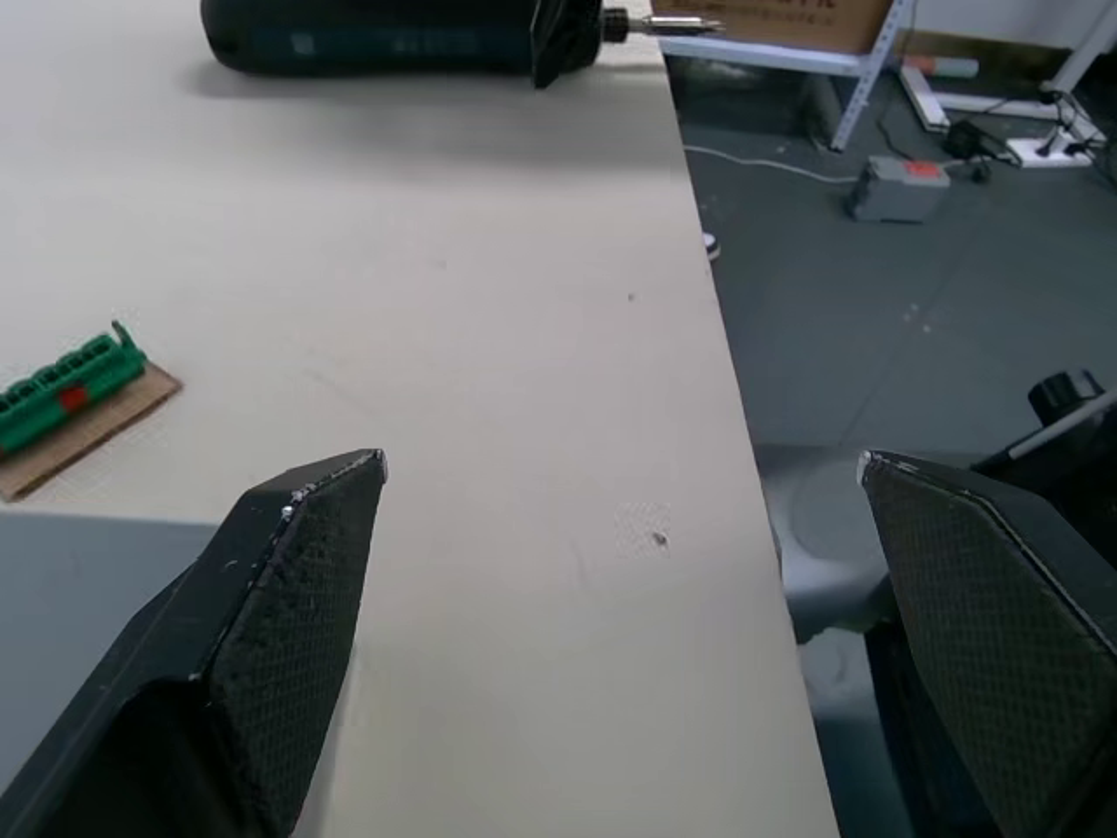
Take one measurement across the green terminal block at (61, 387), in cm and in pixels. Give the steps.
Real span: about 1.3 cm
Edges: (49, 367), (76, 411)
Span in the image = sqrt((76 - 49)^2 + (411 - 367)^2) = 52 px
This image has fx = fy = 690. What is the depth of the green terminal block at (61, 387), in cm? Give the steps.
Distance from the camera = focal length * real span / span in the image = 690 * 1.3 / 52 = 17.2 cm
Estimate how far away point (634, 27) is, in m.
0.337
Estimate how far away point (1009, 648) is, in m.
0.069
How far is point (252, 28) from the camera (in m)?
0.288
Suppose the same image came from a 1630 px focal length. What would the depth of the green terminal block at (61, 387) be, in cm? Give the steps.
Distance from the camera = focal length * real span / span in the image = 1630 * 1.3 / 52 = 40.8 cm
